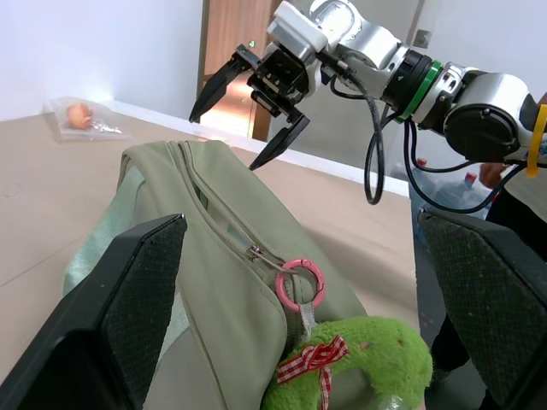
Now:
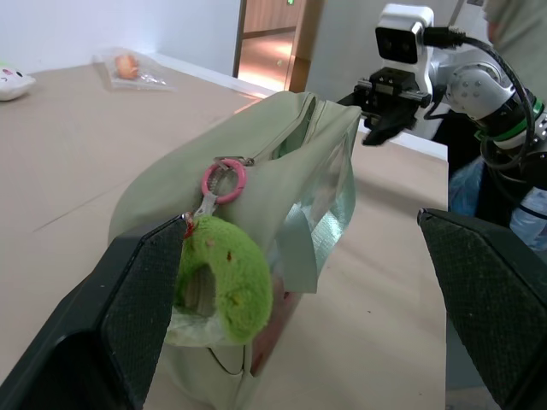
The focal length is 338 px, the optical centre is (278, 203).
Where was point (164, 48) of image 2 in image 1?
[121, 94]
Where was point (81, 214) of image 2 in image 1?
[12, 291]
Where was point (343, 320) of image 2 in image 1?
hidden
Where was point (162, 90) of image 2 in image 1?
[117, 140]
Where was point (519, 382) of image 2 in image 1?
on the gripper
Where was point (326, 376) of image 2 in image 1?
out of view
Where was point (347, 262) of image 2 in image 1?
hidden
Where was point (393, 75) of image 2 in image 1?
moved
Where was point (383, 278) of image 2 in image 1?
hidden
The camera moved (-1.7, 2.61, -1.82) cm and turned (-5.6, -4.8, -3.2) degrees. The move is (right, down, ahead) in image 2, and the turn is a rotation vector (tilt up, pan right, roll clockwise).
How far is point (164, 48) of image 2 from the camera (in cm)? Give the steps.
In image 1: (121, 94)
Lens distortion: small
Corrected for the turn = (121, 94) rotated by (5.6, 4.8, 3.2) degrees = (156, 53)
Disparity in x = 156 - 164 = -8 px, too small to triangulate
Estimated depth ≈ 93.1 cm
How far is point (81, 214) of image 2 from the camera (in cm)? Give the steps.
In image 1: (12, 291)
Lens distortion: too large to triangulate
Estimated depth ≈ 34.3 cm
